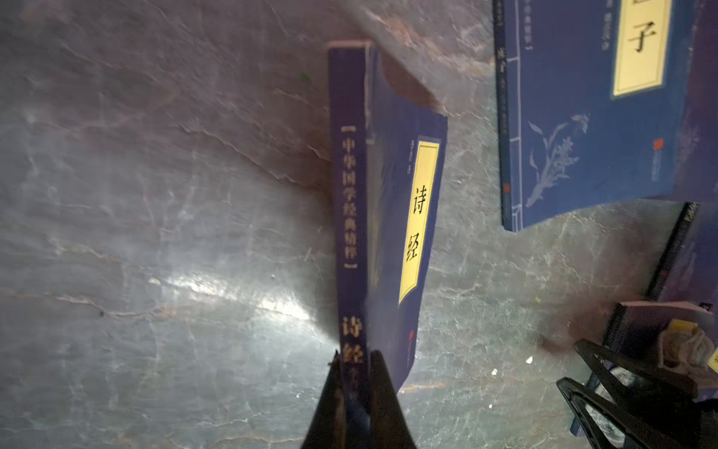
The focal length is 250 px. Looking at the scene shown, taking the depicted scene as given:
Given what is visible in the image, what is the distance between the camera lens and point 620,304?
0.989ft

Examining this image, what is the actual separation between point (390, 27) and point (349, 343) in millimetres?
163

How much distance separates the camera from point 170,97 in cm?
12.7

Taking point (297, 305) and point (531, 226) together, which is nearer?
point (297, 305)

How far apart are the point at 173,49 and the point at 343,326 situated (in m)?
0.146

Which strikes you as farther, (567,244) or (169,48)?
(567,244)

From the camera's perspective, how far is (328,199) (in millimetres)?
164

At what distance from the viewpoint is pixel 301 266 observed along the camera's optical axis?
17.0cm

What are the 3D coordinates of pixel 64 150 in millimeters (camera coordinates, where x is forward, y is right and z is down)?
(120, -139, -32)

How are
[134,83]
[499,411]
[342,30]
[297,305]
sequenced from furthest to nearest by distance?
1. [499,411]
2. [297,305]
3. [342,30]
4. [134,83]

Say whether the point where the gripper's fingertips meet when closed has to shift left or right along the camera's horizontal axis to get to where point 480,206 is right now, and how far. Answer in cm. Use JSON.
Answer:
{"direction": "right", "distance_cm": 10.0}

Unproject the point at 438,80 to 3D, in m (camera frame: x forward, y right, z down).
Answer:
(0.167, 0.055, -0.089)

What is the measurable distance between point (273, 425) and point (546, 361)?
0.297m

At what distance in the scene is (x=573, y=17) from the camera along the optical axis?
0.556 feet

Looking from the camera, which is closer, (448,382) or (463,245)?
(463,245)

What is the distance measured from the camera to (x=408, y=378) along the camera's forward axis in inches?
8.91

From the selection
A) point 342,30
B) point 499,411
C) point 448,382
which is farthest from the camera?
point 499,411

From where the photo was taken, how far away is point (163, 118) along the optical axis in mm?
129

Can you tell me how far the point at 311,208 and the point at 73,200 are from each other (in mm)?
119

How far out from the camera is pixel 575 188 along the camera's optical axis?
208mm

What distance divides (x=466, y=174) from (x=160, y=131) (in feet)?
0.641

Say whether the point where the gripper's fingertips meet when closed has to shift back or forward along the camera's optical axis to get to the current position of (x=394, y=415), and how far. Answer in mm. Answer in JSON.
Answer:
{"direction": "back", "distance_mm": 29}

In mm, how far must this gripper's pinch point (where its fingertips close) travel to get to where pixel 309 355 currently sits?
109

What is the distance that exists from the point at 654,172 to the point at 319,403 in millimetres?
291

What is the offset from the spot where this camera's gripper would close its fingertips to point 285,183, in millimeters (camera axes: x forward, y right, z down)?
(59, -43, -73)

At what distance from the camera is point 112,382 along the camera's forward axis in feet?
0.497

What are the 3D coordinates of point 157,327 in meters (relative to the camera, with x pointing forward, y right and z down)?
(0.152, -0.120, 0.059)
